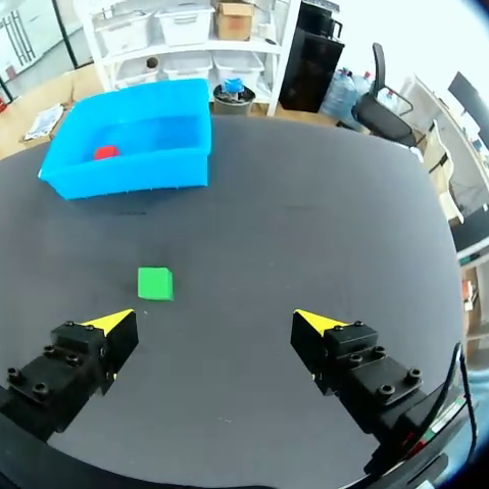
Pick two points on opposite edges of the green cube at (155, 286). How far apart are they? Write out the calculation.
True size ≈ 3.1 cm
Edge pixels: (155, 267), (155, 300)
Size in the image = 300 − 267 = 33 px
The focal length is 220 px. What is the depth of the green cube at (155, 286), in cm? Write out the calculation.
Distance = focal length × true size ÷ size in the image = 220 × 3.1 ÷ 33 = 20.7 cm
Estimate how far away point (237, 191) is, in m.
0.268
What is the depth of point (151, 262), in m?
0.231
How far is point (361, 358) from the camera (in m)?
0.063
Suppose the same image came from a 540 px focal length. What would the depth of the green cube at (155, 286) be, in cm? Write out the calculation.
Distance = focal length × true size ÷ size in the image = 540 × 3.1 ÷ 33 = 50.7 cm
